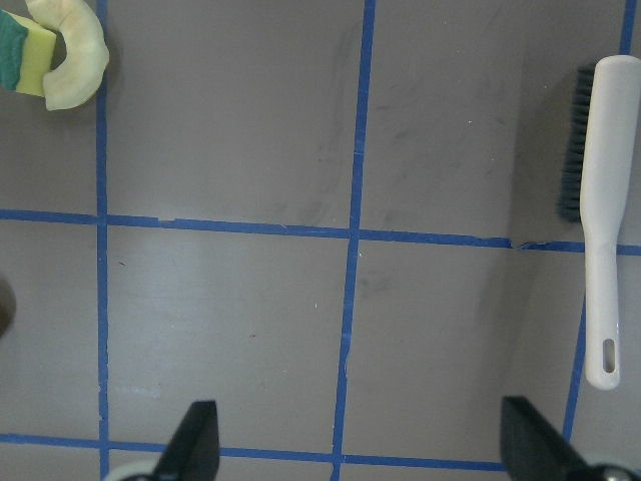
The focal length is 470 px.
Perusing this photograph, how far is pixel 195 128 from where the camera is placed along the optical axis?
43.3 centimetres

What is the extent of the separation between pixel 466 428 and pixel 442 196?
24.1 cm

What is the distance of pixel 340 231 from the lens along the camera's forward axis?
17.64 inches

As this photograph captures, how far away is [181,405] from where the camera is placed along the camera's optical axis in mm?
478

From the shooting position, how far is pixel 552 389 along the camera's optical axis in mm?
473

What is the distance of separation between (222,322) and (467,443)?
0.282 meters

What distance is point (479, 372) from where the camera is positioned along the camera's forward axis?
470 millimetres

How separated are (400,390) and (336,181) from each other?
22.1 centimetres

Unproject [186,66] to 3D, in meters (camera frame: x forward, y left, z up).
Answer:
(0.425, 0.123, 0.161)

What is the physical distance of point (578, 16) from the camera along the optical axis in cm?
41.4

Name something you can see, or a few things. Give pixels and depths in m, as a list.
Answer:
- white brush (607, 200): 0.387 m
- yellow-and-green sponge (22, 52): 0.388 m

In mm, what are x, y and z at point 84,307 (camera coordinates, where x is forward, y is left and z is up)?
(462, 236, -65)

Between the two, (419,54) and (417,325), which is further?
(417,325)

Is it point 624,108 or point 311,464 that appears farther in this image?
point 311,464

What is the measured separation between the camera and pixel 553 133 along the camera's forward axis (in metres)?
0.432

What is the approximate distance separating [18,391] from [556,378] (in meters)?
0.551

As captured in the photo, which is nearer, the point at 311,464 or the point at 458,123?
the point at 458,123

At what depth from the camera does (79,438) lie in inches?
19.07
